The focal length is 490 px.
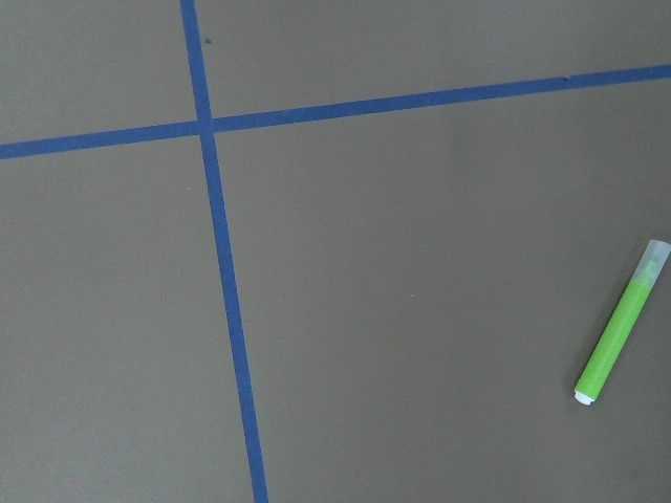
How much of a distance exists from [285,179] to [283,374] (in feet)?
0.467

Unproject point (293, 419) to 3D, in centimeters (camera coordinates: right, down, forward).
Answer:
(-3.1, 12.2, 35.8)

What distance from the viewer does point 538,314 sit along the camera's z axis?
36.8 cm

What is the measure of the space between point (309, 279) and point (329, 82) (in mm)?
143

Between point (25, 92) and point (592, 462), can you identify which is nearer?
point (25, 92)

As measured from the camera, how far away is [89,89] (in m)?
0.340

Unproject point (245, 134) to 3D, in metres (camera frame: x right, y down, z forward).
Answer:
(-0.064, -0.085, 0.348)

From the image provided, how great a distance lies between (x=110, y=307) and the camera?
34.6cm

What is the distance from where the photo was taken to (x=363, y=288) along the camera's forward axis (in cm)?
35.8

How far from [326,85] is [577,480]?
356 mm

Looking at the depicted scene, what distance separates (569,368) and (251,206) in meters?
0.270

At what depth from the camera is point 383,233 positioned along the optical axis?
35.8cm

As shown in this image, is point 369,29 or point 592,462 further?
point 592,462

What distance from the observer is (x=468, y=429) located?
36.8cm

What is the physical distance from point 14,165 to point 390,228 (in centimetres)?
26.9

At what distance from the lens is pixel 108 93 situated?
0.341 metres

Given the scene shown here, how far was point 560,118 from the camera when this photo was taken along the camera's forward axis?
364 mm

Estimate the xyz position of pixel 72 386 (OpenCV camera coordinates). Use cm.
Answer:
(-18.7, 9.5, 34.6)

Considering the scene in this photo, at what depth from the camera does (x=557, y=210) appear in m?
0.366

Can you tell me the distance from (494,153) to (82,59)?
302 millimetres
